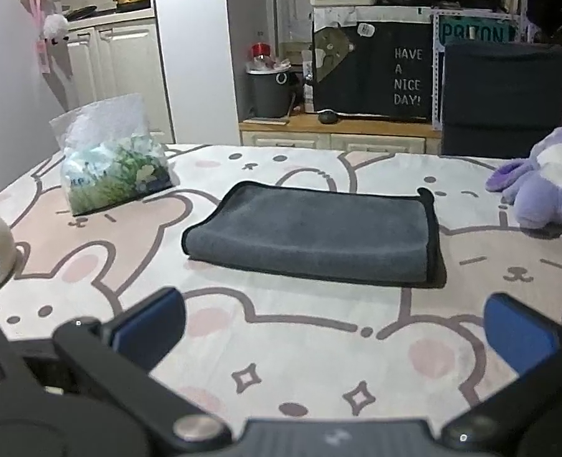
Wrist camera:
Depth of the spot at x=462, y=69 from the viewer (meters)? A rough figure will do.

Around 1.19 m.

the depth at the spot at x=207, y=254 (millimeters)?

Around 552 mm.

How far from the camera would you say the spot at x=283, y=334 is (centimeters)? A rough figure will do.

Around 45 cm.

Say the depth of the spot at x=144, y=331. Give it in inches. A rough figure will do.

Around 4 in.

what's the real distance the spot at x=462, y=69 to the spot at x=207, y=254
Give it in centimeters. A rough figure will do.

Around 100 cm.

